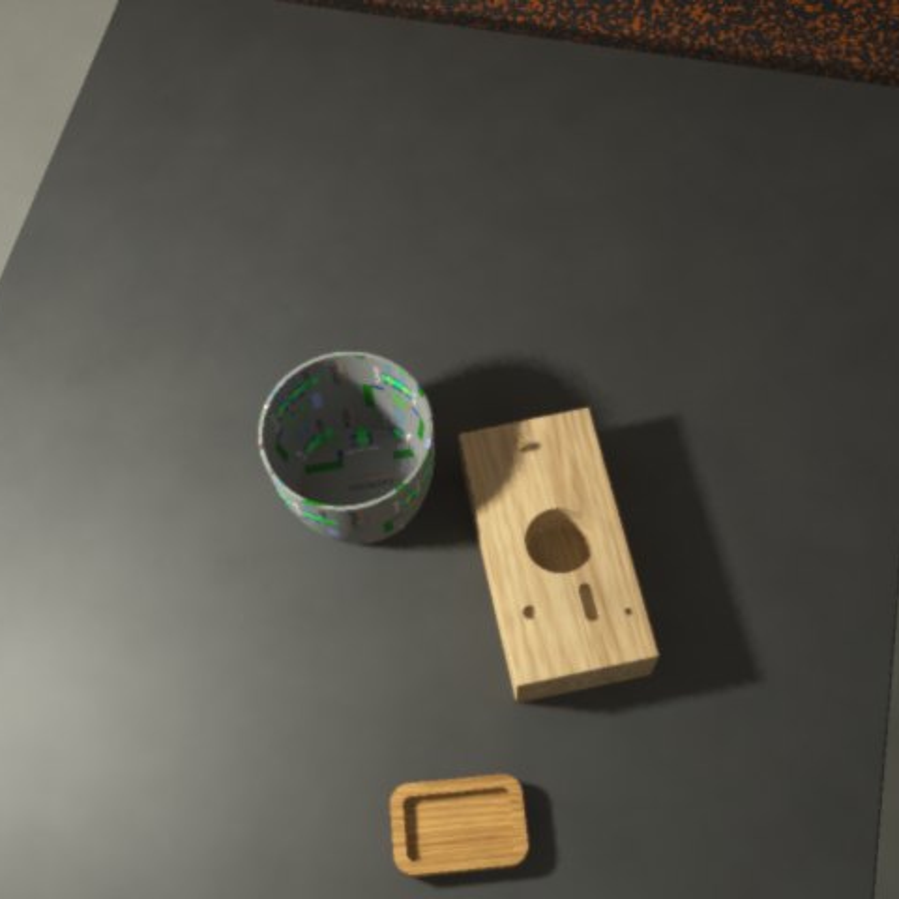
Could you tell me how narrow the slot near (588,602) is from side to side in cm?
approximately 0.9cm
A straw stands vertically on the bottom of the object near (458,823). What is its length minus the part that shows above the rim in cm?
approximately 0.8cm
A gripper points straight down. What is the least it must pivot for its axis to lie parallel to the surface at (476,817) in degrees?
approximately 90 deg
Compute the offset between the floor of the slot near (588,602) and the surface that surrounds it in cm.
approximately 0.8cm
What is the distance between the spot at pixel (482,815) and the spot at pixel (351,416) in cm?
approximately 29.8cm
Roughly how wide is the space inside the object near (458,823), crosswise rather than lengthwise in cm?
approximately 4.0cm
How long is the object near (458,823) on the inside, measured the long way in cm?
approximately 6.9cm
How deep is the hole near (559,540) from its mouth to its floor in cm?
approximately 4.1cm
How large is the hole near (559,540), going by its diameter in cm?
approximately 4.6cm
